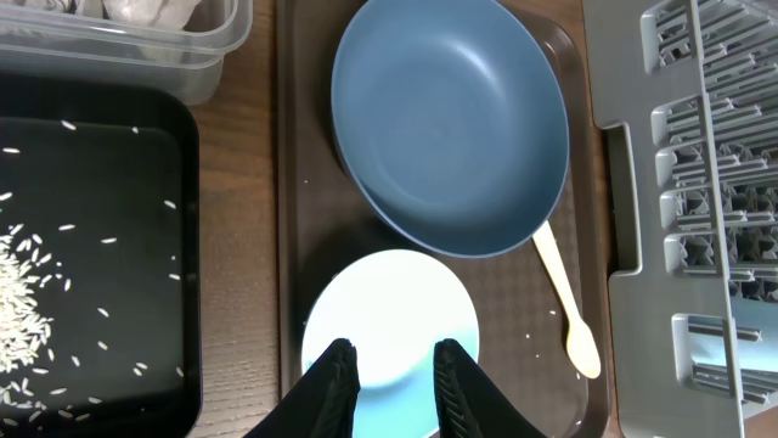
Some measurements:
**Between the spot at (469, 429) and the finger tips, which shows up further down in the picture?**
In the picture, the spot at (469, 429) appears further down.

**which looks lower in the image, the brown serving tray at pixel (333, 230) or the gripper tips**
In the image, the gripper tips appear lower than the brown serving tray at pixel (333, 230).

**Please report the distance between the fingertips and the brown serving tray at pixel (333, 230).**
Distance from the fingertips to the brown serving tray at pixel (333, 230): 19.1 centimetres.

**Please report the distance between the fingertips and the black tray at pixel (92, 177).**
Right now, the black tray at pixel (92, 177) is 21.8 centimetres from the gripper tips.

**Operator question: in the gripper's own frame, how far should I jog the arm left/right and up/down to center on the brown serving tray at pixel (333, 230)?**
Aligning the claw with the brown serving tray at pixel (333, 230) in the gripper's own frame takes 4.1 centimetres left and 5.8 centimetres down.

